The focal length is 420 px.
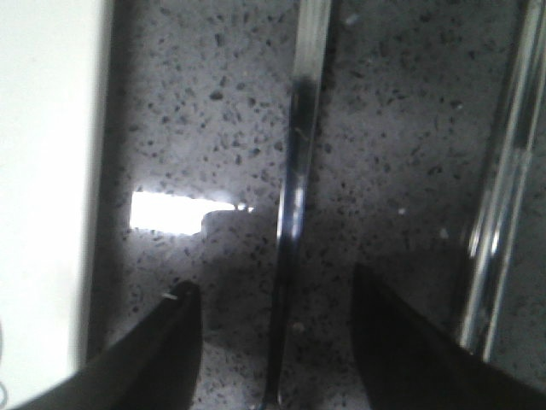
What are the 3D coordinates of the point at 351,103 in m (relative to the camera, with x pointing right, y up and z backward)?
(0.023, 0.026, -0.118)

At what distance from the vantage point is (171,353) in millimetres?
87

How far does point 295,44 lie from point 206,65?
1.02 inches

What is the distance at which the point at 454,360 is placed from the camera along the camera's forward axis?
74 mm

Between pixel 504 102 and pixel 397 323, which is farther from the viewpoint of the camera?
pixel 504 102

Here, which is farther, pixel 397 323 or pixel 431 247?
pixel 431 247

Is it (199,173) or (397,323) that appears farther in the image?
(199,173)

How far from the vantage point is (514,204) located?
11.9 centimetres

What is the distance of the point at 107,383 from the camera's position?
69 millimetres

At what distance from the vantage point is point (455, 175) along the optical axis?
11.9 centimetres

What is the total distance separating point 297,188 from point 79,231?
0.066 meters

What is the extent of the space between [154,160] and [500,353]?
117 millimetres

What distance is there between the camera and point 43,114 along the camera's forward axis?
122 mm

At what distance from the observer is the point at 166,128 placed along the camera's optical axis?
12.3cm

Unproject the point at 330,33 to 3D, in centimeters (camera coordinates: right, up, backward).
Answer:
(1.7, 4.4, -11.6)

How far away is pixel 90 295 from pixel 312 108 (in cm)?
8.5

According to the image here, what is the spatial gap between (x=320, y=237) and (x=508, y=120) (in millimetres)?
61

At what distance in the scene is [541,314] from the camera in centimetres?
12.3

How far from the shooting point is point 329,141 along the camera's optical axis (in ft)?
0.394

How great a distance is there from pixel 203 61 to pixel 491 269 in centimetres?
10.2

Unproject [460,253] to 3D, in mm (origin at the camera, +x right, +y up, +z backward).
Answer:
(55, -17, -122)
